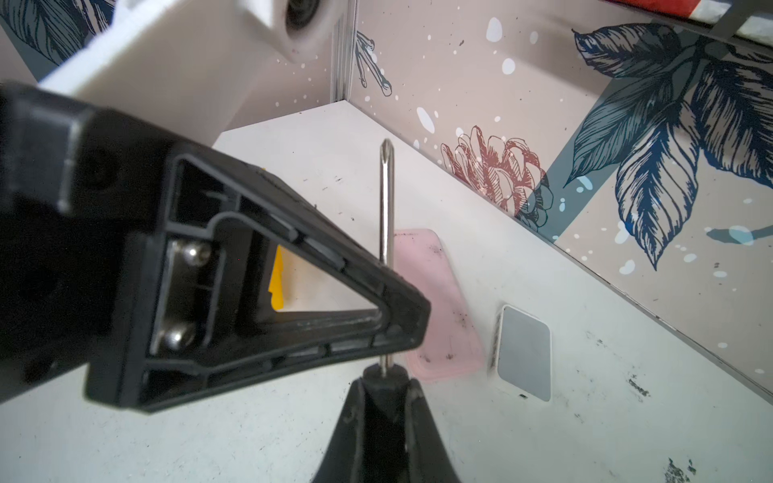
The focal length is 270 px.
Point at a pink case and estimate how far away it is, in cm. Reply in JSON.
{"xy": [449, 354], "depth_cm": 31.1}
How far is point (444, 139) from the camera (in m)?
0.62
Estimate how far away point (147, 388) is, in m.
0.07
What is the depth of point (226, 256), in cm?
7.6
